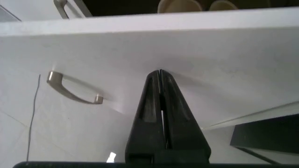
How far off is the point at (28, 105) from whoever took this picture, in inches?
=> About 40.6 in.
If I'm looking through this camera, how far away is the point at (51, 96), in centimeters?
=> About 101.5 cm.
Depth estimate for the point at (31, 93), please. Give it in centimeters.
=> About 105.3 cm.
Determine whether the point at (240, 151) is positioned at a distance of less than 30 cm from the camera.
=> No.
